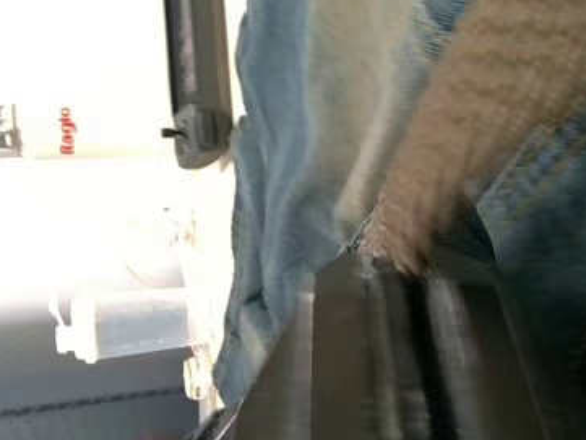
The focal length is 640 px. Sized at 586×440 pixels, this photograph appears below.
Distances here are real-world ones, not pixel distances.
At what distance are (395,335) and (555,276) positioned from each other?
38 mm

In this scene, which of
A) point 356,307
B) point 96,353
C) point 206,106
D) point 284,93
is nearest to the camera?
point 356,307

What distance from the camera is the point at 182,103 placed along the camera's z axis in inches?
22.26

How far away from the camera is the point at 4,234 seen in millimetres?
823

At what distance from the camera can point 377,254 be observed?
0.084 m

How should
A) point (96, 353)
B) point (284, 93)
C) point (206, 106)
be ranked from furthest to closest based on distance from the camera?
point (96, 353) > point (206, 106) > point (284, 93)

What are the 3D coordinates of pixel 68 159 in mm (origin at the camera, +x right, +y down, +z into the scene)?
(-214, -58, 643)

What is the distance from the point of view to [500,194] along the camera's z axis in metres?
0.102

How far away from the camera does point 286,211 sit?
0.884 ft

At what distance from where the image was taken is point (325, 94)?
0.790 feet

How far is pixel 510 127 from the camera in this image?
0.071m

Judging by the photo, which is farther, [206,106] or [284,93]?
[206,106]

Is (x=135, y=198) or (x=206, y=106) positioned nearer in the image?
(x=206, y=106)

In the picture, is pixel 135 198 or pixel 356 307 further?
pixel 135 198

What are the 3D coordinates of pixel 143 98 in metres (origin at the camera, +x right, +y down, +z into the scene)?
(-0.154, -0.127, 0.691)

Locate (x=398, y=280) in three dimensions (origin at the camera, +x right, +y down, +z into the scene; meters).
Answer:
(0.013, 0.007, 0.077)

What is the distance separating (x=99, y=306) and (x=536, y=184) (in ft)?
2.279

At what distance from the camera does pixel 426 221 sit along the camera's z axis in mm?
78

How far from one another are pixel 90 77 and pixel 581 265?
64.5 cm

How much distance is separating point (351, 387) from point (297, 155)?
0.210 meters

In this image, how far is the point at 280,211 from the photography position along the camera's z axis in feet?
0.913

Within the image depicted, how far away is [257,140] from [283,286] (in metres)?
0.100

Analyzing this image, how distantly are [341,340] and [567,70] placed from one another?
37 millimetres
